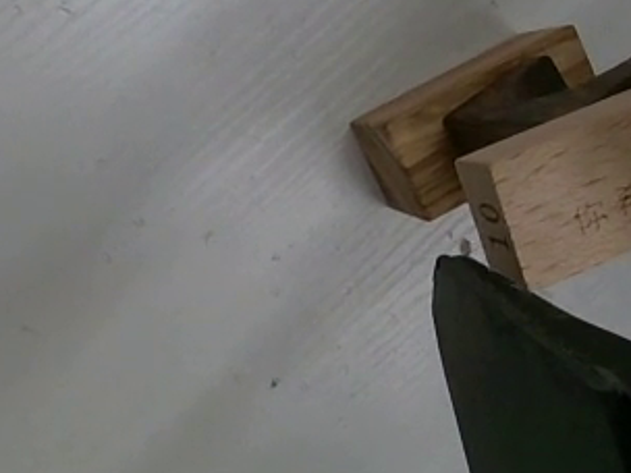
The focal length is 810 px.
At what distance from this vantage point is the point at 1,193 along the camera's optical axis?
21.5cm

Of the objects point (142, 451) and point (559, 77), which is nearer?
point (559, 77)

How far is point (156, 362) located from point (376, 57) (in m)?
0.109

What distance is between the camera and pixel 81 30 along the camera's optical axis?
21.4cm

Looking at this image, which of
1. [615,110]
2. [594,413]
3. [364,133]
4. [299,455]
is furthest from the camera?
[299,455]

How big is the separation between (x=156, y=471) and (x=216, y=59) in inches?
4.77

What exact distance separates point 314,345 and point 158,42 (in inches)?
3.91

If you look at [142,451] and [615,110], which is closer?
[615,110]

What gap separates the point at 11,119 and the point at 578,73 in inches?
6.02

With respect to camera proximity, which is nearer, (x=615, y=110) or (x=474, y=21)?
(x=615, y=110)

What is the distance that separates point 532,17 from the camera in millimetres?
247

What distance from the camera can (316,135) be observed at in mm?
236

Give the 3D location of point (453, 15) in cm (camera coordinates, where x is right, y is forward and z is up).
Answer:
(4.0, 24.1, 6.5)

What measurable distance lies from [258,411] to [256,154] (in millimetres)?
76

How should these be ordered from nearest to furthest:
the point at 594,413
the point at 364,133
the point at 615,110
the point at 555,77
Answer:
the point at 594,413
the point at 615,110
the point at 555,77
the point at 364,133

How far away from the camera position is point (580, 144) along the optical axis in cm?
14.3

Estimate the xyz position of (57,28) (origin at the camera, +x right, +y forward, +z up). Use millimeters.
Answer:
(-70, 212, 57)

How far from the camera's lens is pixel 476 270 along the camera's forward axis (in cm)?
13.5

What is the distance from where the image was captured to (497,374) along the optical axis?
12.3 centimetres

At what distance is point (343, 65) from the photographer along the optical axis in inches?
9.23

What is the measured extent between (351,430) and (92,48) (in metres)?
0.136

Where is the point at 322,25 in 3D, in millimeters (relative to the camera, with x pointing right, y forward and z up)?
(2, 231, 60)

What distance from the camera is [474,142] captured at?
203 mm
